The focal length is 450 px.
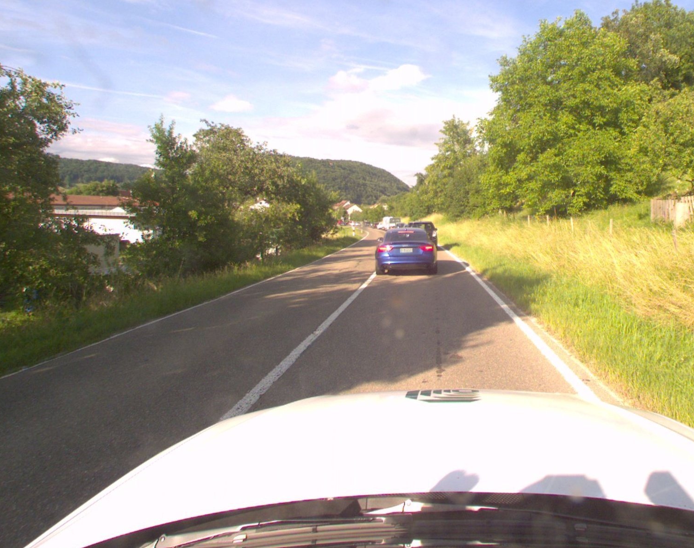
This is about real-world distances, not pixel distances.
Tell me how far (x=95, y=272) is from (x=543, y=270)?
12.3 m

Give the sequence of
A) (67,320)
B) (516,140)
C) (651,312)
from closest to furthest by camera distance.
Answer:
(651,312)
(67,320)
(516,140)

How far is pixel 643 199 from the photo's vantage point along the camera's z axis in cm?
2113

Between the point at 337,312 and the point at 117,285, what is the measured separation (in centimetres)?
764

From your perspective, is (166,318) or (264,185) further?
(264,185)

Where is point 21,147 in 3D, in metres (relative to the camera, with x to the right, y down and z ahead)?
(-4.99, -2.02, 8.05)

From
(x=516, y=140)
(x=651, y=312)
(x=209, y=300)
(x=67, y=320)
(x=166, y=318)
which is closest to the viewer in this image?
(x=651, y=312)

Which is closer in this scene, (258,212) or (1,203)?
(1,203)

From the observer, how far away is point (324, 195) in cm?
3324

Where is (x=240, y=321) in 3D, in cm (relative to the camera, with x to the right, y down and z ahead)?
(-158, 70, 772)

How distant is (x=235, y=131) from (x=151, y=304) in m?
22.8

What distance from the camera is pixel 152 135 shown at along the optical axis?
1502cm

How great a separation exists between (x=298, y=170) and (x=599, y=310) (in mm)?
22606

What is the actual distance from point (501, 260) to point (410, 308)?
26.8ft

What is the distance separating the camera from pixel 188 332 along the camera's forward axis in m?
7.23

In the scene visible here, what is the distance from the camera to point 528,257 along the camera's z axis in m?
14.0

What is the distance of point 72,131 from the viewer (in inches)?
602

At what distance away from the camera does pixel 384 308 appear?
8304 millimetres

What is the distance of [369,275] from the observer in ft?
44.6

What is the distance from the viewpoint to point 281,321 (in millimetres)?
7535

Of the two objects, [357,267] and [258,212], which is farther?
[258,212]

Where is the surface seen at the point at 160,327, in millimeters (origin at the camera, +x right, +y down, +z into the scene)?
(-2720, 761, 7689)

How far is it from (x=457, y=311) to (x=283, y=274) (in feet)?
27.0
